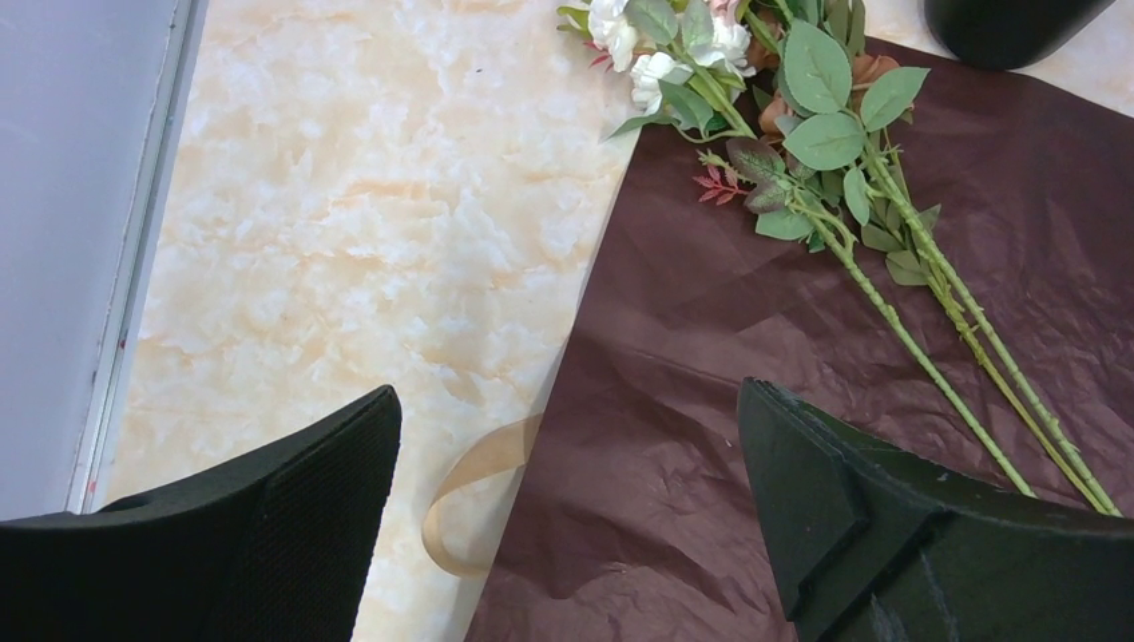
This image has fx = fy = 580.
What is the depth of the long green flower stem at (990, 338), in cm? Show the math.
Real span ≈ 24.7 cm
Endpoints: (867, 154), (1098, 499)
Span in pixels = √((1098 - 867)² + (499 - 154)²) = 415 px
Distance from the camera = focal length × real span / span in pixels = 580 × 24.7 / 415 = 34.5 cm
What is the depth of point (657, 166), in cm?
37.9
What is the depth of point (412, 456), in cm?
35.0
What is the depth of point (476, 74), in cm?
39.5
